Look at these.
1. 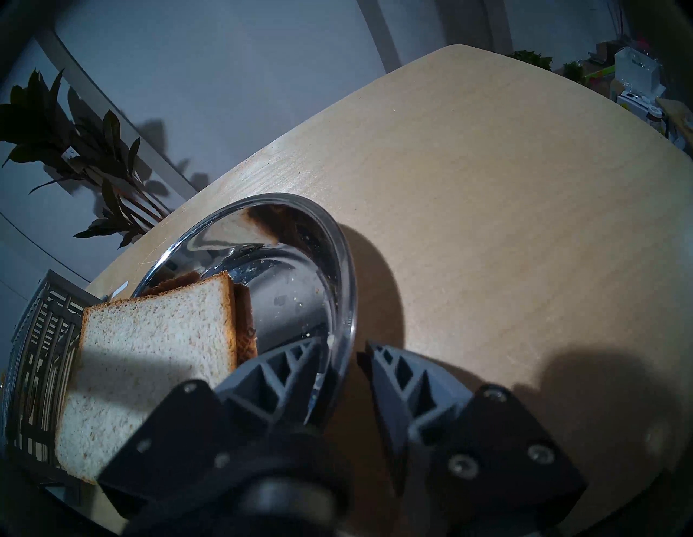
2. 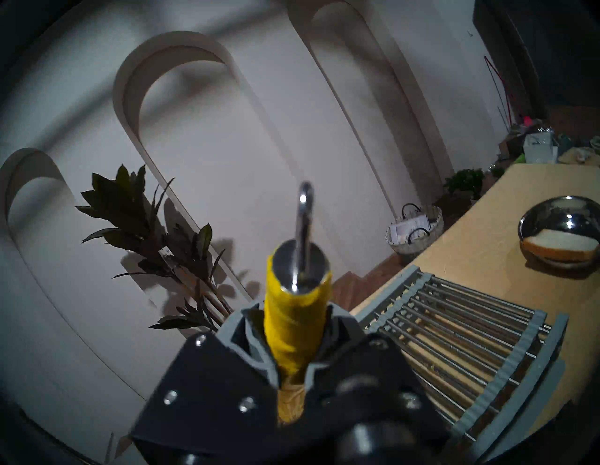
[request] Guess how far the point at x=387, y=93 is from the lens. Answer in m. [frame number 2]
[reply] About 1.838 meters.
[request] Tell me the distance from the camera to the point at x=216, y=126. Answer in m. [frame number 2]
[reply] About 1.509 meters.
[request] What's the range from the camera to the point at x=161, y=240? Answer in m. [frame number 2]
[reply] About 1.305 meters.
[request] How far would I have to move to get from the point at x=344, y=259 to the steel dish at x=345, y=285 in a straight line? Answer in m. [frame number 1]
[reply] About 0.012 meters.
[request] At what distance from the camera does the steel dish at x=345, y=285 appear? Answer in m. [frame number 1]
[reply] About 0.105 meters.
